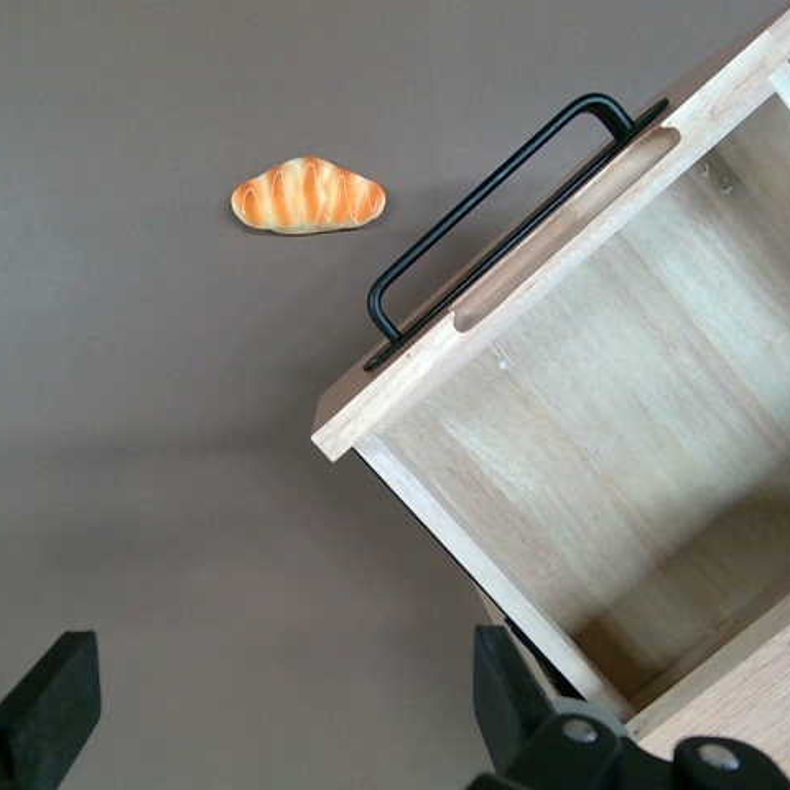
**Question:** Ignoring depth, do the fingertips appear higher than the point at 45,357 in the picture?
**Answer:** no

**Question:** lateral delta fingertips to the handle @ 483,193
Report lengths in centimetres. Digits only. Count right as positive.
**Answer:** 9.2

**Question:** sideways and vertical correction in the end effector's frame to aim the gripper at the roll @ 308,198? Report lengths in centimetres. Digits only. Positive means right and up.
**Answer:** [-0.3, 16.3]

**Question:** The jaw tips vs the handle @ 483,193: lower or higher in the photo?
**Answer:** lower

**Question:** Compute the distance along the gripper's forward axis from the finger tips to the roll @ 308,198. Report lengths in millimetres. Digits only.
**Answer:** 416

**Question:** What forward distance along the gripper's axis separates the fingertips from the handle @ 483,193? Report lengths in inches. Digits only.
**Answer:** 7.3

